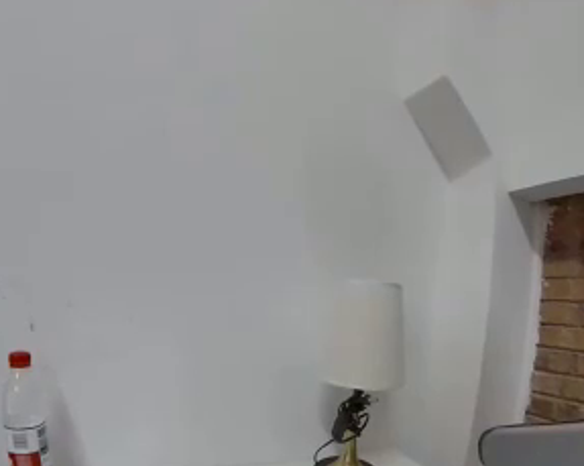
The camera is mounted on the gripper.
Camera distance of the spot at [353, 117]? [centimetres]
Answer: roughly 73.3 centimetres
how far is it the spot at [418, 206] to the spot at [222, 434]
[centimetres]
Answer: roughly 68.8 centimetres
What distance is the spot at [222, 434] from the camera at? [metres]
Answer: roughly 0.488 metres
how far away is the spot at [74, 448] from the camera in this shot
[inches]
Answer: roughly 15.7 inches
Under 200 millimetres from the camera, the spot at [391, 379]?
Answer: no
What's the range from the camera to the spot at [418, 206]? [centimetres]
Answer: roughly 75.2 centimetres
